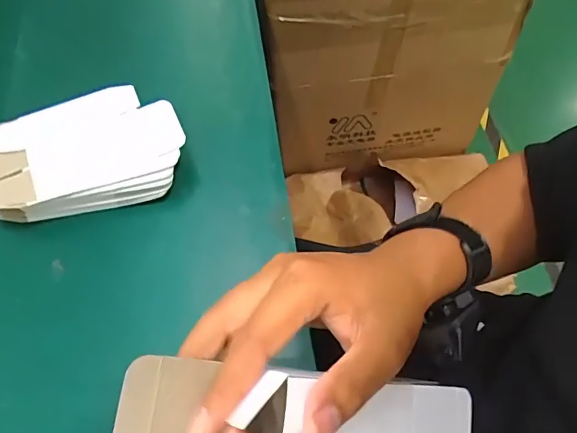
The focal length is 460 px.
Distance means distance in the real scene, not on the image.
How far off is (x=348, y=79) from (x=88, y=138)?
648 mm

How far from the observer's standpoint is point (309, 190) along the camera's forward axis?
3.999ft

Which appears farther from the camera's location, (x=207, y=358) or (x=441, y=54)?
(x=441, y=54)

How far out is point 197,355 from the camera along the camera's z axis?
8.97 inches

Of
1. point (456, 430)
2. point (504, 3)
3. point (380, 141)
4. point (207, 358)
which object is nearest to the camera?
point (207, 358)

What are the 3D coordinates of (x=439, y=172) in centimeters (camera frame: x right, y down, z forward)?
(40.0, -11.6, 120.7)

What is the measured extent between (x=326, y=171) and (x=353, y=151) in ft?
0.309

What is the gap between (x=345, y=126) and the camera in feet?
3.687

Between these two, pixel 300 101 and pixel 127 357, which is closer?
pixel 127 357

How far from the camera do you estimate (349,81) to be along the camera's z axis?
0.985 meters

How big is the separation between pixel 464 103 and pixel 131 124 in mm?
926

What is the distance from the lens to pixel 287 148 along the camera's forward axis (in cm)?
117.9

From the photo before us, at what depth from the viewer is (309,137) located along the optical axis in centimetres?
115.1

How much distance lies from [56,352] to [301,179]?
34.91 inches

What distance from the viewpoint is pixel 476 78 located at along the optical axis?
3.523 feet

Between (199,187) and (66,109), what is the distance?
0.510 ft

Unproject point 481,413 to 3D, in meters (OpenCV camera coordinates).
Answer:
(0.120, 0.123, 0.282)

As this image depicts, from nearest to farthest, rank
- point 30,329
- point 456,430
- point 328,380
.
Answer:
point 328,380 → point 456,430 → point 30,329

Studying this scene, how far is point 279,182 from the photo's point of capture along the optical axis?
0.474 metres

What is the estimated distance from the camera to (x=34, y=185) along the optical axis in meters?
0.433

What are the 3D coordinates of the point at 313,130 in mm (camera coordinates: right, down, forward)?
(62, -209, 1126)

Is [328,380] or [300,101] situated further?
[300,101]

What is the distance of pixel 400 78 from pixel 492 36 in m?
0.202
